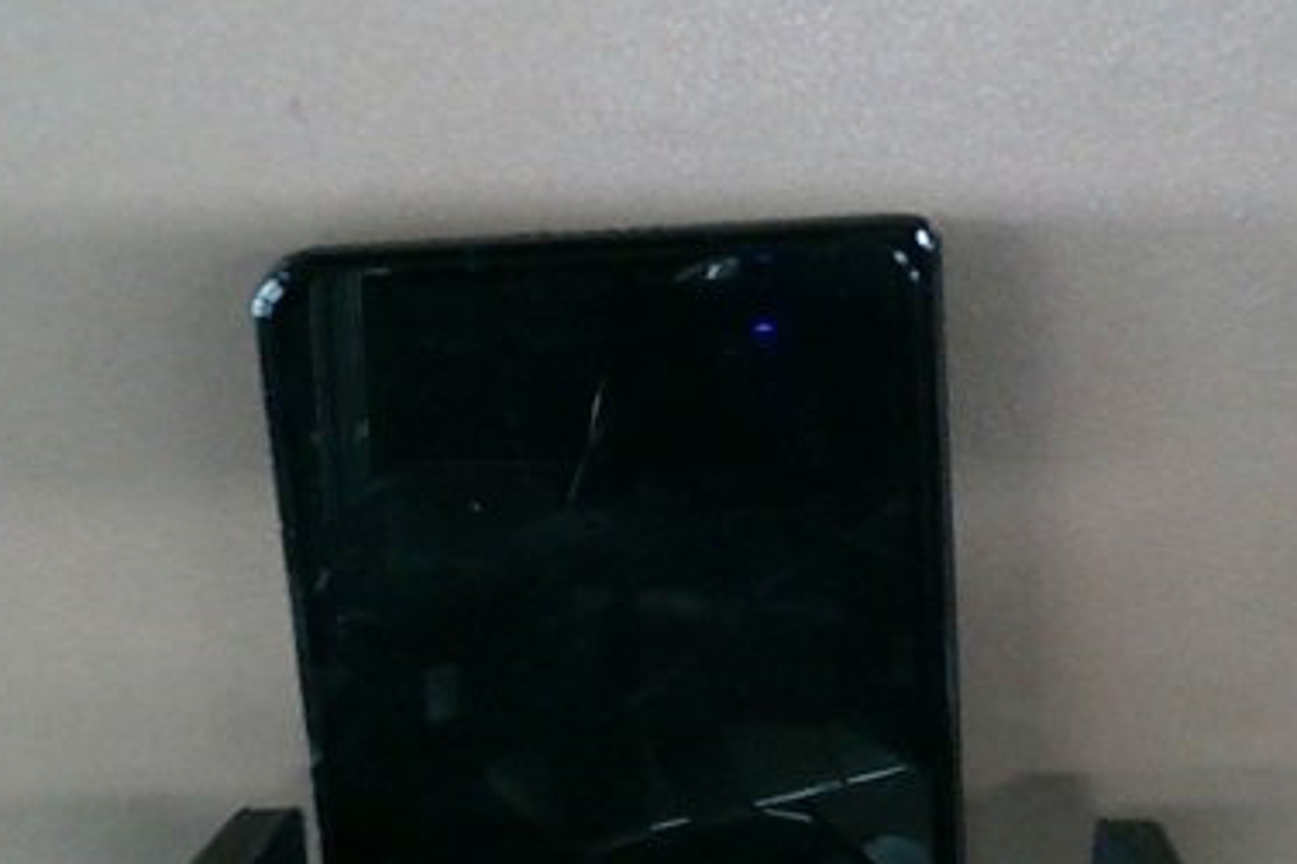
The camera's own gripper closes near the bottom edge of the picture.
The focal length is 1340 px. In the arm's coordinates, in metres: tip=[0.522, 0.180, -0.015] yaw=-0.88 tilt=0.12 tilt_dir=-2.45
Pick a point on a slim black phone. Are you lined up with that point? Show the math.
Slim black phone: at (614, 676)
Where the gripper would land: (704, 846)
Offset right in the image ~ -0.007 m
Offset up in the image ~ 0.032 m
Image right, in the arm's axes = (cos(yaw), sin(yaw)) = (cos(-0.88), sin(-0.88)) = (0.637, -0.771)
Image up, in the arm's axes = (-sin(yaw), cos(yaw)) = (0.771, 0.637)
Move = offset right * image right + offset up * image up = -0.007 * (0.637, -0.771) + 0.032 * (0.771, 0.637) = (0.020, 0.026) m
Target = tip + move = (0.522, 0.180) + (0.020, 0.026) = (0.542, 0.206) m
Length of the move = sqrt(0.020**2 + 0.026**2) = 0.033 m
Lined up (within 0.02 m)? 0.033 >= 0.02, so no
